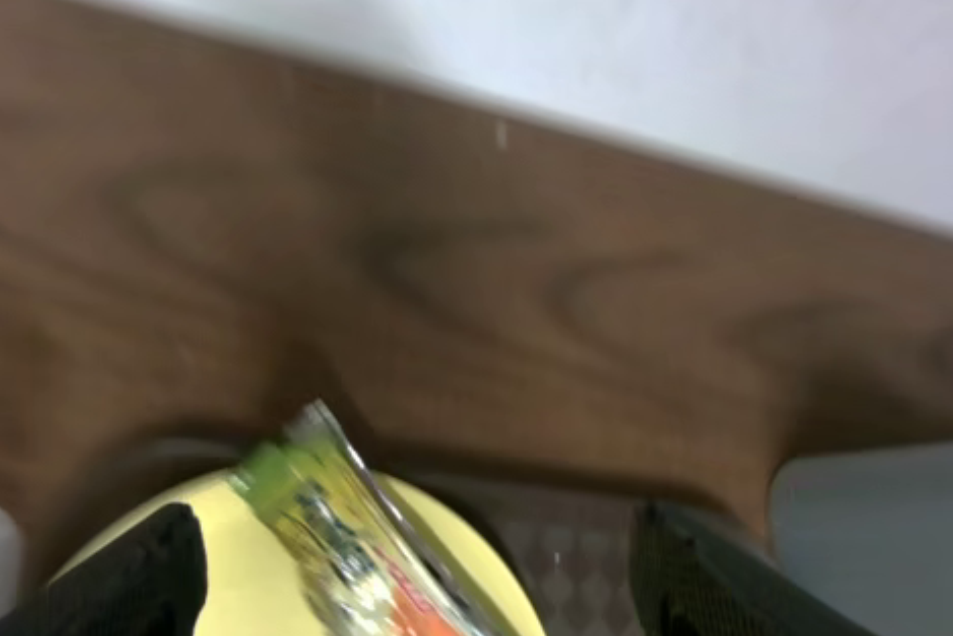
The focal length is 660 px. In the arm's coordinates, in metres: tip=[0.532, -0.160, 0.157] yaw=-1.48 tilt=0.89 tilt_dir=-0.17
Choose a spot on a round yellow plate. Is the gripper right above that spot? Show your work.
Round yellow plate: at (259, 628)
Going straight down, the gripper lands at: (279, 560)
Error right in the picture: about -0.004 m
Error up in the picture: about -0.021 m
Picture right, in the arm's axes = (cos(yaw), sin(yaw)) = (cos(-1.48), sin(-1.48)) = (0.091, -0.996)
Picture up, in the arm's axes = (-sin(yaw), cos(yaw)) = (0.996, 0.091)
Move = error right * picture right + error up * picture up = -0.004 * (0.091, -0.996) + (-0.021) * (0.996, 0.091) = (-0.021, 0.002) m
Goal = tip + move = (0.532, -0.160) + (-0.021, 0.002) = (0.511, -0.158) m
Distance to move = sqrt((-0.021)^2 + 0.002^2) = 0.021 m
Lined up (within 0.02 m)? 0.021 >= 0.02, so no
